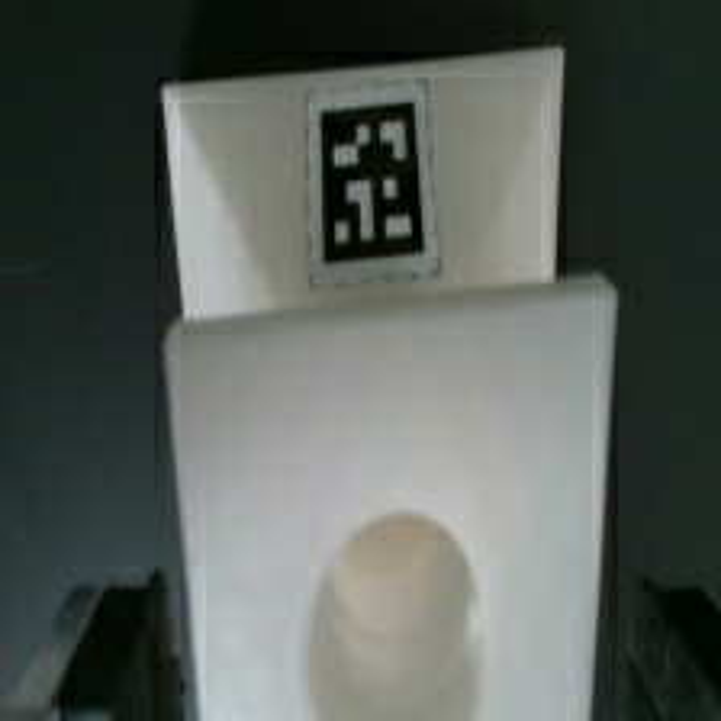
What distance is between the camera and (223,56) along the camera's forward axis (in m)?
0.117

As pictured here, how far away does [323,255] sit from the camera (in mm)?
109

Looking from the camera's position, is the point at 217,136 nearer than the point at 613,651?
Yes

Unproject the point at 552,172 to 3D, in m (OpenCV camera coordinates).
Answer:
(0.045, -0.025, 0.124)

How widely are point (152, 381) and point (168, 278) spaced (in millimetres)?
16

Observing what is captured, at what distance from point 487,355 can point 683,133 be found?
0.091 m

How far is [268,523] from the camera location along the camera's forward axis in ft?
0.228

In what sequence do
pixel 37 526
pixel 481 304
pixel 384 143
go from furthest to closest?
pixel 37 526 > pixel 384 143 > pixel 481 304

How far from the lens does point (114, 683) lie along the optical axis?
0.067 meters

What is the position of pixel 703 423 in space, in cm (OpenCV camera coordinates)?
(9.2, 1.0, 13.8)

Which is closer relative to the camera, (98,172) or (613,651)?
(98,172)

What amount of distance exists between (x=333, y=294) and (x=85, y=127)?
62 millimetres

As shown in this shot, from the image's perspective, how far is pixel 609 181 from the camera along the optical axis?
0.414 ft

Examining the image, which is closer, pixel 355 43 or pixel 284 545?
pixel 284 545

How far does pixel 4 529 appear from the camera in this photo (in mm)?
134

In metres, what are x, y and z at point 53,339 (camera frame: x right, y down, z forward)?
(-0.077, -0.002, 0.126)

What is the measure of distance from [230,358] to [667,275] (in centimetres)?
11.6

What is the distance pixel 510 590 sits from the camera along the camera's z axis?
0.072 m

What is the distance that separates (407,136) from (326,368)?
0.180 feet

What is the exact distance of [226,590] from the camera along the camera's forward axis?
7.1 cm

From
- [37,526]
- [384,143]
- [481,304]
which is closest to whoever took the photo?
[481,304]

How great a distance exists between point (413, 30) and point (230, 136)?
0.044m

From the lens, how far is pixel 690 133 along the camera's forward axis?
0.125m
